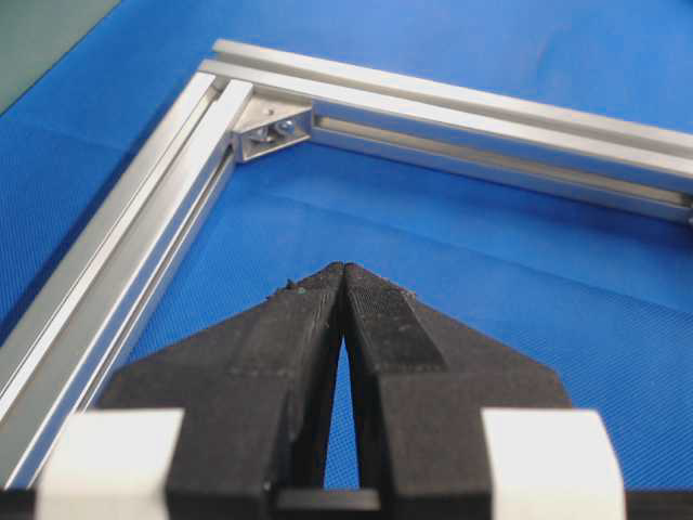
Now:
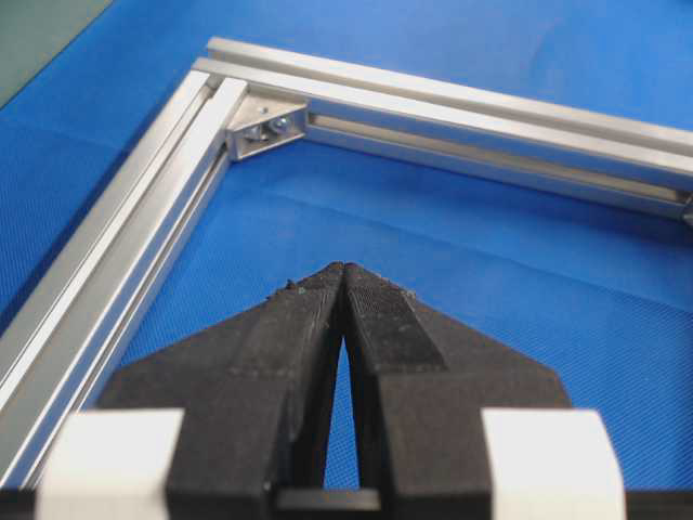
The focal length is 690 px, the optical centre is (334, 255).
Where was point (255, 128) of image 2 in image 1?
[260, 130]
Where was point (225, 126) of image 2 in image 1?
[231, 127]
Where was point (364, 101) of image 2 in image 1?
[368, 103]
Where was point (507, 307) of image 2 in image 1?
[509, 308]
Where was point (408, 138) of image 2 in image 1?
[412, 140]
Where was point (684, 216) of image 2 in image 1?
[689, 219]
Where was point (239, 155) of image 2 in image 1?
[245, 157]
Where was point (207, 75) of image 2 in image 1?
[213, 76]
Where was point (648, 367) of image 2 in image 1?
[648, 369]
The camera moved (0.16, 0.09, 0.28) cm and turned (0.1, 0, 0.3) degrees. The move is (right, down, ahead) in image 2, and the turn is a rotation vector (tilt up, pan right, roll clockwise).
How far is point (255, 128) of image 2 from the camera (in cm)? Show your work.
Match in image 1: (260, 130)
Lens distortion: small
Corrected for the turn = (260, 130) rotated by (-0.1, 0, -0.3) degrees = (259, 132)
Disparity in x = 259 − 255 = 4 px, too small to triangulate
Depth by eye ≈ 31.4 cm
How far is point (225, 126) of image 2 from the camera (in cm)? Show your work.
Match in image 1: (231, 127)
Lens distortion: small
Corrected for the turn = (231, 127) rotated by (-0.1, 0, -0.3) degrees = (230, 129)
Disparity in x = 230 − 225 = 5 px, too small to triangulate
Depth by eye ≈ 30.9 cm
